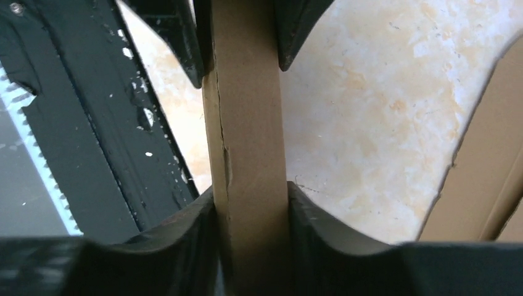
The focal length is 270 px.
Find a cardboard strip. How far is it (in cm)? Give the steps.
Location: (242, 100)
Edges: (209, 150), (283, 145)
Size in pixels = sqrt((283 - 209)^2 + (150 - 145)^2) = 74 px
Actual size: about 2.9 cm
Depth = focal length * actual size / size in pixels = 270 * 2.9 / 74 = 10.6 cm
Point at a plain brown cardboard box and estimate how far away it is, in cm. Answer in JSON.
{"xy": [481, 190], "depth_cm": 25.6}
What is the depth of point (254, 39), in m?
0.099
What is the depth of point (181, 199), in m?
0.259
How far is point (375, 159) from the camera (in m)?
0.257
